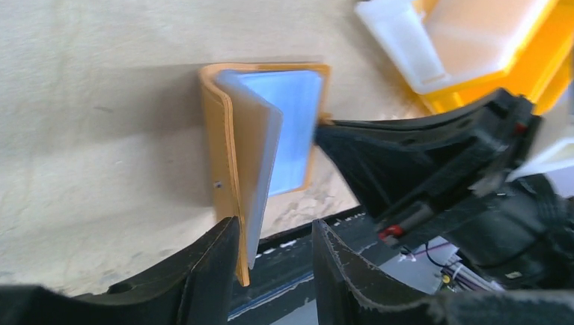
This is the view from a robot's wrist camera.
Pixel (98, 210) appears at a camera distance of 17.9cm.
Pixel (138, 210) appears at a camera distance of 19.5cm.
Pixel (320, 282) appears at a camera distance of 10.5cm.
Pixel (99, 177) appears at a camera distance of 17.2cm.
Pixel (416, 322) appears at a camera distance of 3.7cm.
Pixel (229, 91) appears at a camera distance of 15.9cm.
